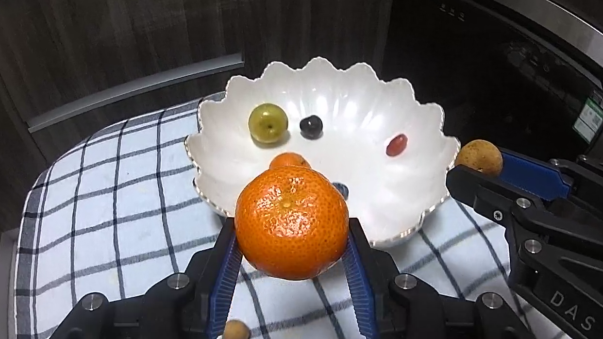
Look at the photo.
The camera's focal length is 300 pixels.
Tell which is farther away: the small yellow fruit at (479, 155) or the large orange mandarin at (290, 212).

The small yellow fruit

Do you know how wide the large orange mandarin at (290, 212) is (cm)? Round it.

About 4 cm

